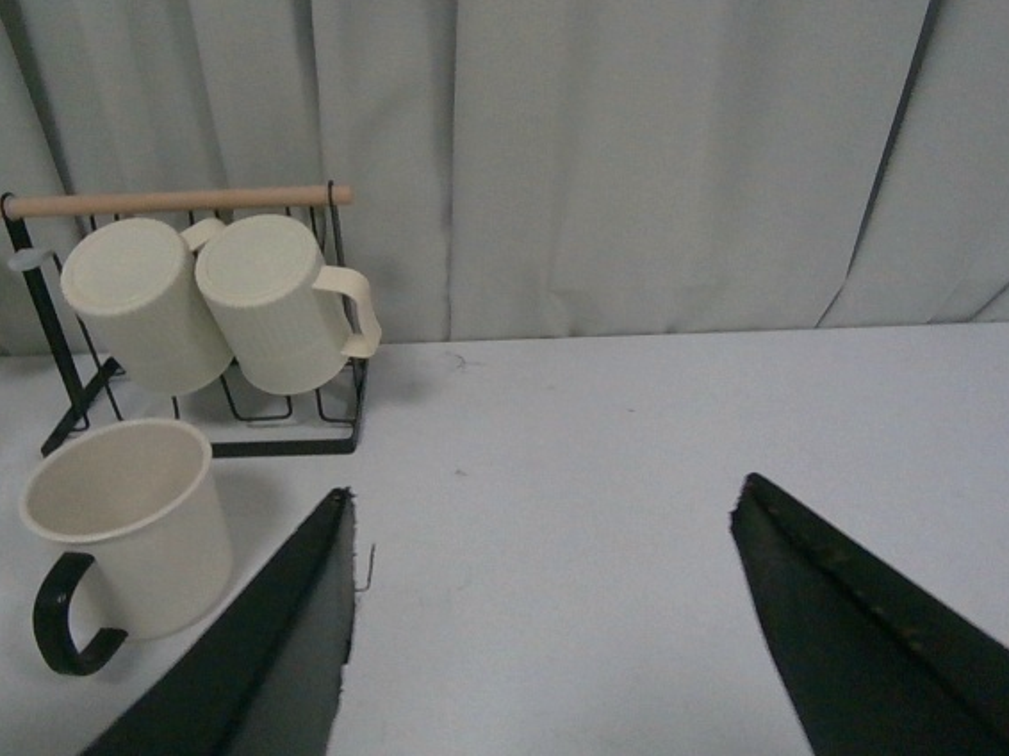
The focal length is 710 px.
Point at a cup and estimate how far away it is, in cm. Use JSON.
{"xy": [123, 498], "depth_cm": 41.7}
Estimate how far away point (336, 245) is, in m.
0.491
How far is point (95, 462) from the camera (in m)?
0.400
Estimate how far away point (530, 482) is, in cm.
48.6
